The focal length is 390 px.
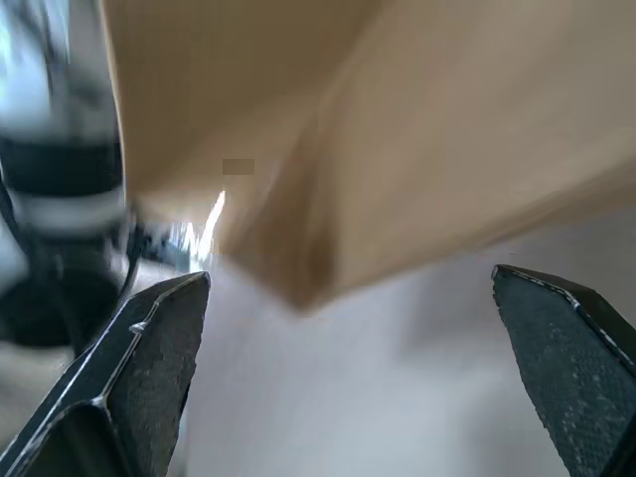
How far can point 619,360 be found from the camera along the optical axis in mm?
60

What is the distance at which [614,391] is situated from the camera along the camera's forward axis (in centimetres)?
6.1

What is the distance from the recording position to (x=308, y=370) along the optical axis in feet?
0.554

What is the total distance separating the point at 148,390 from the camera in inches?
2.56

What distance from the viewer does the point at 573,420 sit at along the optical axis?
0.228 ft

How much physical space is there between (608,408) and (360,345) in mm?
99

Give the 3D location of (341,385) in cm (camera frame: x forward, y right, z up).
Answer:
(15.7, 1.2, -5.9)

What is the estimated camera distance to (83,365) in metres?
0.060

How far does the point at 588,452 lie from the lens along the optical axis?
66 mm

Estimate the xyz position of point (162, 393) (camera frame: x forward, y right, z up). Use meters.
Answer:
(0.069, -0.027, -0.028)

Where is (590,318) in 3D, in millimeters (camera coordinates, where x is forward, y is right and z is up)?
(67, 48, -14)

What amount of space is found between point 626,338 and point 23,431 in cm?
9.1

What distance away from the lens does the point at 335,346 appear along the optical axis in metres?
0.162

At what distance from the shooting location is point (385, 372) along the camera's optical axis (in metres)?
0.145

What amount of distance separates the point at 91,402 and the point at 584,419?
80 mm

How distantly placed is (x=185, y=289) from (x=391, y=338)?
0.298 ft
